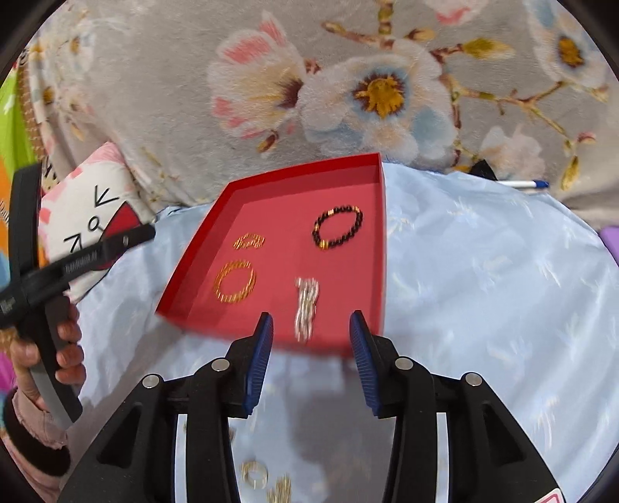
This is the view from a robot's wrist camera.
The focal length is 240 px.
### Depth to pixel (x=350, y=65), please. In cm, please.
22.4 centimetres

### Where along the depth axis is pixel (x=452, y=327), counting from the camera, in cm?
17.9 centimetres

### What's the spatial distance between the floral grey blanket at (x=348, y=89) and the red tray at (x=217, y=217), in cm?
26.5 centimetres

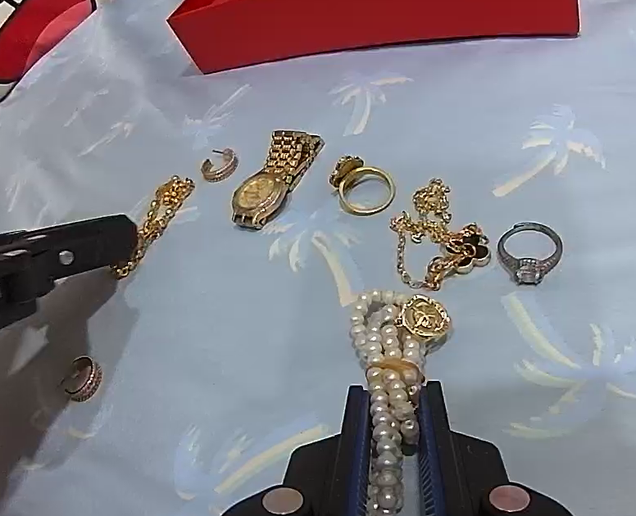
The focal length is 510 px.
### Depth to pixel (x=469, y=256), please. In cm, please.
15.3 centimetres

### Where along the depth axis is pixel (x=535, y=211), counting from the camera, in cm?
15.8 centimetres

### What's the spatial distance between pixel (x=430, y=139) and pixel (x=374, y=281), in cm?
7.4 centimetres

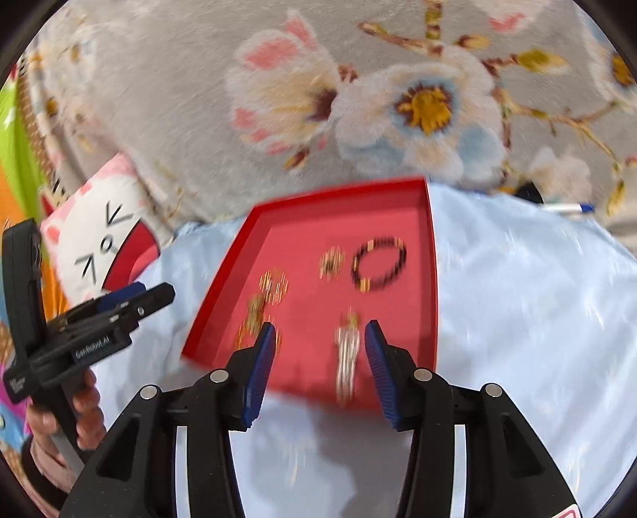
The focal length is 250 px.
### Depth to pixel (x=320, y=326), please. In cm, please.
24.7 centimetres

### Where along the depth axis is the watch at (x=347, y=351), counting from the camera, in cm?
21.0 centimetres

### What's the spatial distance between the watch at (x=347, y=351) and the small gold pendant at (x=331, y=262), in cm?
11.6 centimetres

